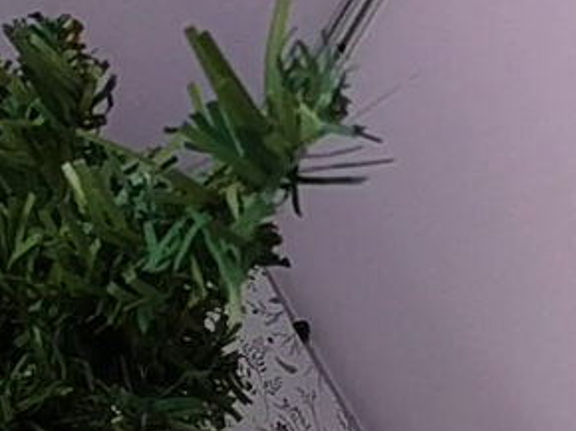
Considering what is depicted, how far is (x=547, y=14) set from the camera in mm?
580

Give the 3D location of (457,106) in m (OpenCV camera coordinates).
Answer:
(0.169, -0.111, 0.660)

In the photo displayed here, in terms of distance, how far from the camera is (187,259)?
0.346ft

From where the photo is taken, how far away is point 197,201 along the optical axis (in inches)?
4.08

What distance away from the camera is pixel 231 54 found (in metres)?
0.777

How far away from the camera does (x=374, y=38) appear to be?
0.773m

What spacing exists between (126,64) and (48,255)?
0.647 m

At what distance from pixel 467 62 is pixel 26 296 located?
0.601 meters

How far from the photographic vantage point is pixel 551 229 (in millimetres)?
555

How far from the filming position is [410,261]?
2.250ft

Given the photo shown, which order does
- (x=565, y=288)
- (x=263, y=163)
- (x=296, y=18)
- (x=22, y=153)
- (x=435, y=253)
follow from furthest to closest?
(x=296, y=18) > (x=435, y=253) > (x=565, y=288) > (x=22, y=153) > (x=263, y=163)

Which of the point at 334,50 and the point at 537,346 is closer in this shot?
the point at 537,346

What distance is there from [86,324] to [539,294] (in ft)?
1.654

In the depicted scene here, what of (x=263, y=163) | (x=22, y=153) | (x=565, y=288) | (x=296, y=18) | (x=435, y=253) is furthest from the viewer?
(x=296, y=18)

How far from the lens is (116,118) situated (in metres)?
0.770

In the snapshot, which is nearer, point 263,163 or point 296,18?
point 263,163

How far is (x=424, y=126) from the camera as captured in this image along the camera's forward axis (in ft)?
2.269

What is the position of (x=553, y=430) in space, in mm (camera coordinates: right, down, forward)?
(222, 185, 527)

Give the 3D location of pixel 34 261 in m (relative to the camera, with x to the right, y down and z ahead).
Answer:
(-0.049, 0.008, 0.124)

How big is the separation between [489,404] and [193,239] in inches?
21.52

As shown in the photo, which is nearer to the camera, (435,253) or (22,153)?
(22,153)

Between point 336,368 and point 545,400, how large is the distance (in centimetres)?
27.7

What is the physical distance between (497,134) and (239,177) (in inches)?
22.06
